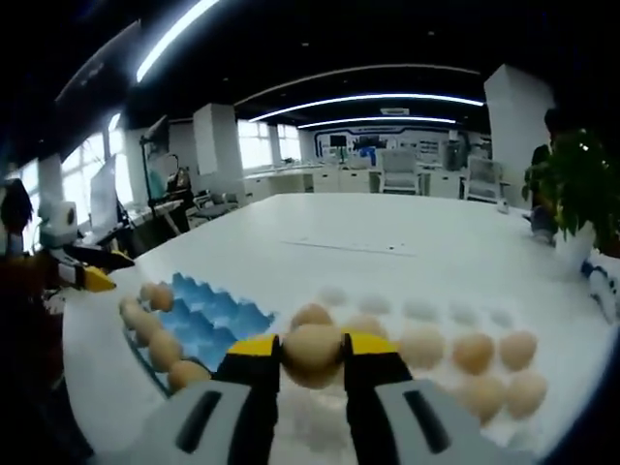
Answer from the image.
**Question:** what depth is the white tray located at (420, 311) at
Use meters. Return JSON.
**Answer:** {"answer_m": 0.19}

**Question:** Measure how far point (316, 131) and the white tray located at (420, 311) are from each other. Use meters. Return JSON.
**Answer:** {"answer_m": 7.29}

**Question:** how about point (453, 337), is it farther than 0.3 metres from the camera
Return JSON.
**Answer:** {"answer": false}

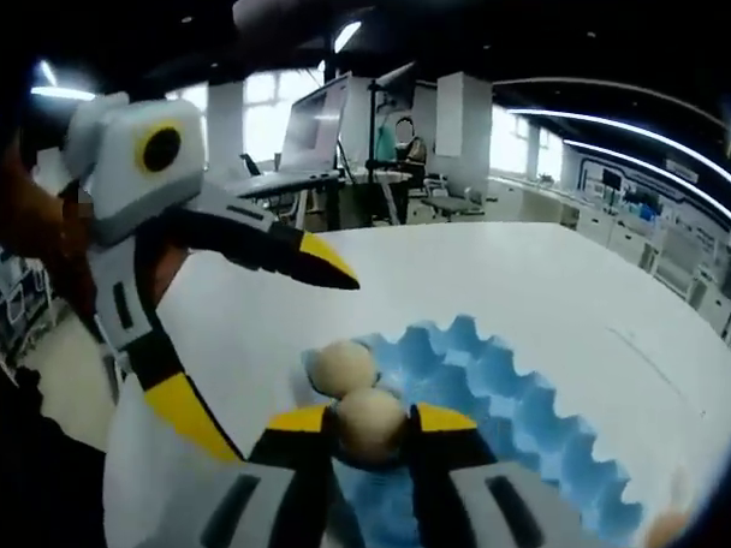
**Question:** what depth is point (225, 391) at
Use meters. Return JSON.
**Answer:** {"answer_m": 0.16}

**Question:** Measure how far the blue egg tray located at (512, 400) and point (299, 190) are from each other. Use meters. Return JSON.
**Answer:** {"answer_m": 0.52}

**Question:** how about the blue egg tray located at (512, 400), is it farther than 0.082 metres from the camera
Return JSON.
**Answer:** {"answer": true}

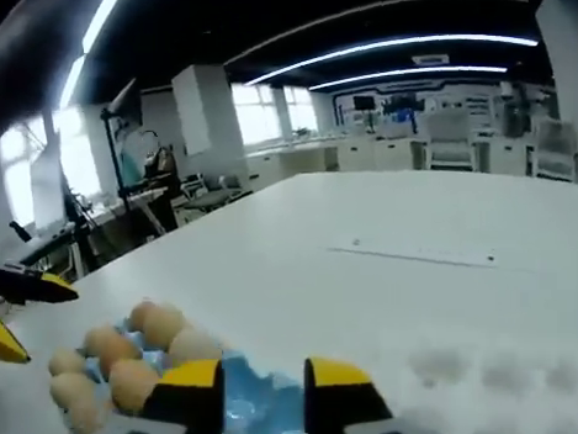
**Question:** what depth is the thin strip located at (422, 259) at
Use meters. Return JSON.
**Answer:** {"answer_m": 0.30}

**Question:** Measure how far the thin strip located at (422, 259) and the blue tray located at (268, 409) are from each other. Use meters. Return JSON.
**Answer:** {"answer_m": 0.26}

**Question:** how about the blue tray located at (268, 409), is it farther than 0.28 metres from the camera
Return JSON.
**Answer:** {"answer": false}

